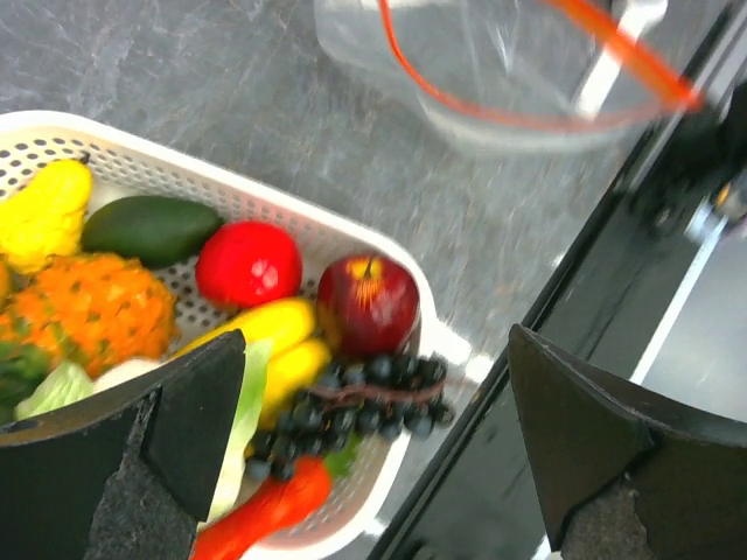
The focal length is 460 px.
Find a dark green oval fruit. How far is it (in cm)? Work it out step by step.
Position in the image: (161, 230)
Edge pixels: (88, 218), (204, 241)
Size in the image = sqrt((204 - 88)^2 + (241 - 218)^2) = 118 px
Physical size: about 8.4 cm
Depth = focal length * physical size / size in the image = 460 * 8.4 / 118 = 32.7 cm
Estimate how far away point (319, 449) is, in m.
0.294
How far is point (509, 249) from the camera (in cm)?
47.3
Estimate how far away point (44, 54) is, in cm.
39.2
